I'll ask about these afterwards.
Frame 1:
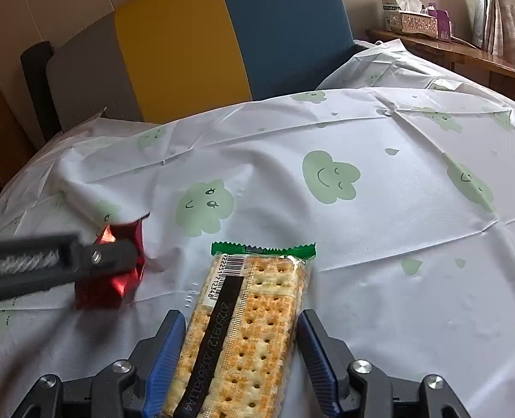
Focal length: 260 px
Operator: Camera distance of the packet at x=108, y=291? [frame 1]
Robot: 0.132 metres.
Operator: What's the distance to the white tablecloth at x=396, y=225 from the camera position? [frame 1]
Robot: 0.148 metres.
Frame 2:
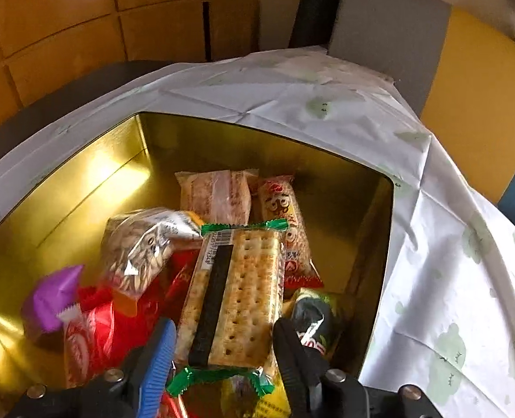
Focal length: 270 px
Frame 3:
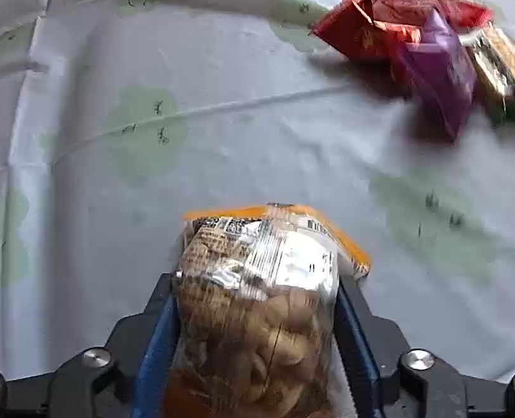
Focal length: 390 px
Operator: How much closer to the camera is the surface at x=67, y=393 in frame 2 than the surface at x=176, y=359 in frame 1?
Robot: 0.039 metres.
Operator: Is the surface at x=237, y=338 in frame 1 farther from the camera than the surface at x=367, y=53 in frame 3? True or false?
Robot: False.
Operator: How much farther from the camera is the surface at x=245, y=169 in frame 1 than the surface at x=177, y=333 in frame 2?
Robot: 0.106 metres.
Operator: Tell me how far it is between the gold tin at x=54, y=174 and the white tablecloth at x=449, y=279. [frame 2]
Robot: 0.385 metres.
